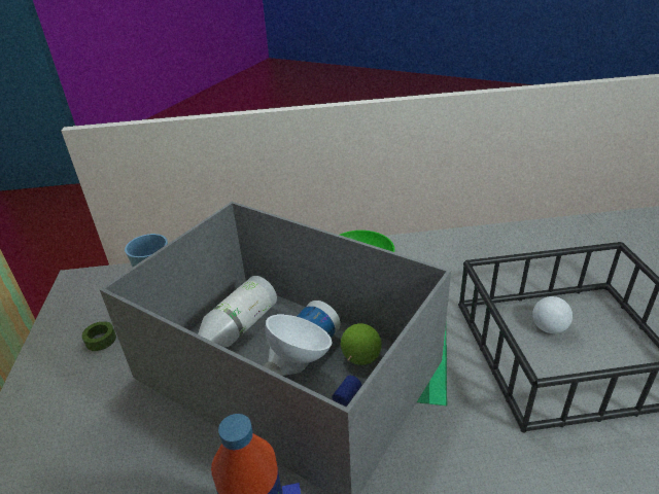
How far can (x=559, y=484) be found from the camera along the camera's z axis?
624mm

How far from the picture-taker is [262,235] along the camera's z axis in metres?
0.861

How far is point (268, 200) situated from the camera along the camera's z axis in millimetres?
1284

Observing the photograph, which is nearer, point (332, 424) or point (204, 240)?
point (332, 424)

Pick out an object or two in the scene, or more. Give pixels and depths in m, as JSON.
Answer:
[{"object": "cylinder", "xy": [347, 390], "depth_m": 0.715}, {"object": "bottle", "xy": [244, 460], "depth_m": 0.492}, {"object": "bowl", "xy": [297, 336], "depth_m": 0.750}]

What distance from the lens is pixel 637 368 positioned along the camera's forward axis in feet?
2.093

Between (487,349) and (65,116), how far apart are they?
2466 millimetres

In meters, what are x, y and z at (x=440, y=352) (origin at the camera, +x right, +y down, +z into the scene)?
(0.160, 0.152, 0.763)

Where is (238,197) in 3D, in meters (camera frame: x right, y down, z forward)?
(-0.218, -0.120, 1.269)

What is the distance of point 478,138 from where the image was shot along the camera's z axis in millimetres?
1256

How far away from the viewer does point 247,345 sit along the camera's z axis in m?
0.829

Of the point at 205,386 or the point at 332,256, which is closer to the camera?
the point at 205,386

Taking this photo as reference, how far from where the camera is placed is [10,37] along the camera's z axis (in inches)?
92.29

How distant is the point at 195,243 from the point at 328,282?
215 millimetres

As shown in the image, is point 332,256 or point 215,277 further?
point 215,277

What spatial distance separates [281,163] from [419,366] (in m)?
0.686

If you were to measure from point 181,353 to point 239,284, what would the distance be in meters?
0.296

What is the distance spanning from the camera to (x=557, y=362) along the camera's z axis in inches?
30.53
